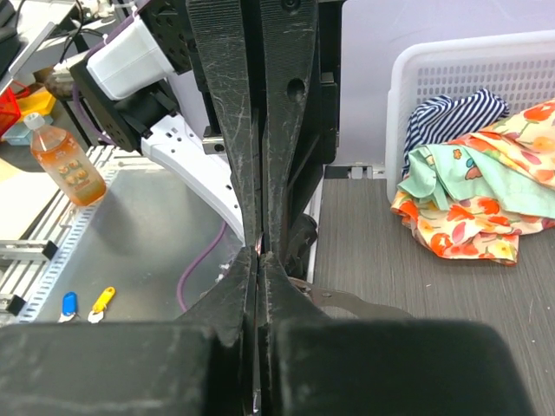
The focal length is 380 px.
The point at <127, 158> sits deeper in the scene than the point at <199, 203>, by 5 inches.
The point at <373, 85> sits 26 inches from the camera.
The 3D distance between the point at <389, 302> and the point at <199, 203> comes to 16 inches.
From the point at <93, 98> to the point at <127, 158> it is 18 inches.
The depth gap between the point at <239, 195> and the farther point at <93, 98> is 11 inches.
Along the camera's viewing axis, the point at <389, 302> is 21 inches out.
